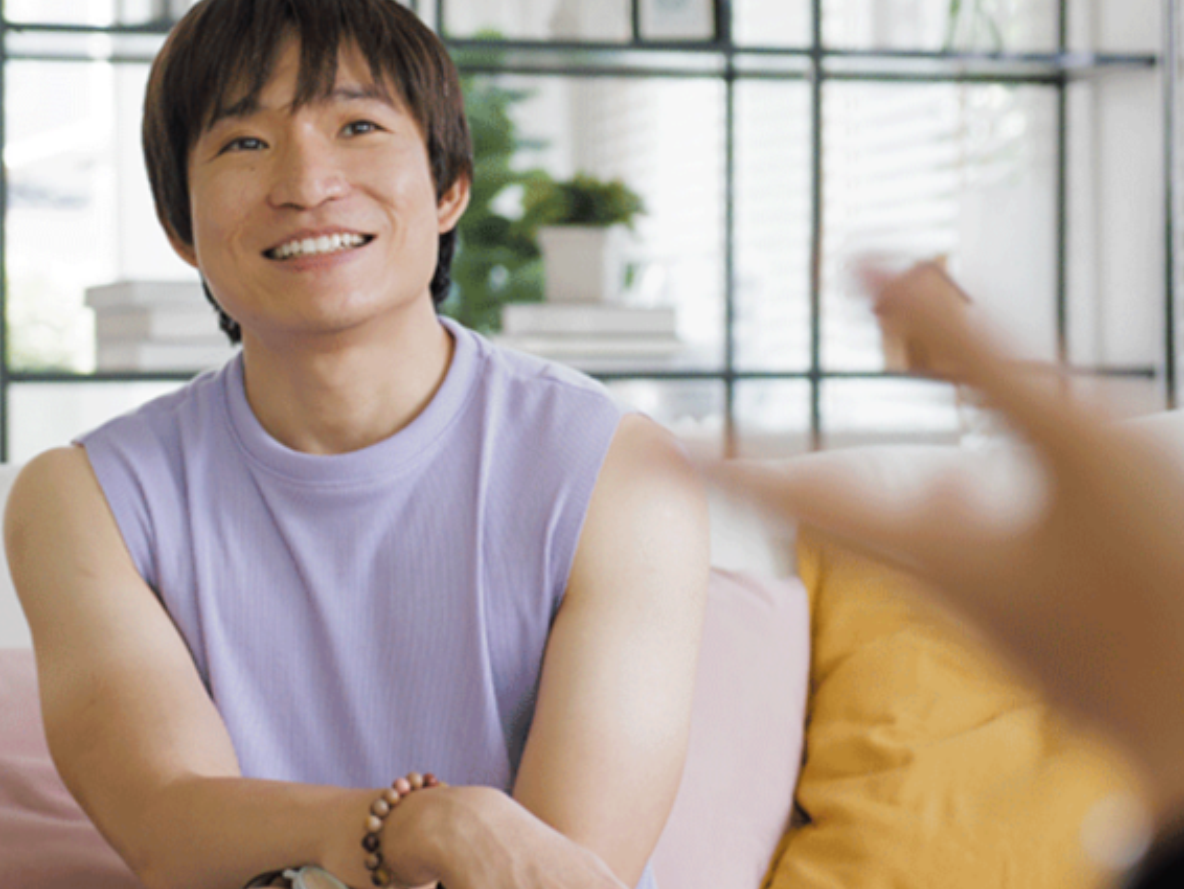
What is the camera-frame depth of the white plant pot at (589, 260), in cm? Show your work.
Edge pixels: (537, 242), (630, 242)
Actual span across the view ≈ 13.5 cm
Span in the image = 630 - 537 = 93 px
Focal length ≈ 1770 px
Distance from the camera = focal length * actual span / span in the image = 1770 * 13.5 / 93 = 256.9 cm
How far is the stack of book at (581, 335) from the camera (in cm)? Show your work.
Edge pixels: (499, 337), (682, 340)
Actual span across the view ≈ 26.6 cm
Span in the image = sqrt((682 - 499)^2 + (340 - 337)^2) = 183 px
Distance from the camera = focal length * actual span / span in the image = 1770 * 26.6 / 183 = 257.3 cm
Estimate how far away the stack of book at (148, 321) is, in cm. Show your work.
Edge pixels: (94, 340), (229, 341)
Actual span across the view ≈ 18.0 cm
Span in the image = sqrt((229 - 94)^2 + (341 - 340)^2) = 135 px
Distance from the camera = focal length * actual span / span in the image = 1770 * 18.0 / 135 = 236.0 cm
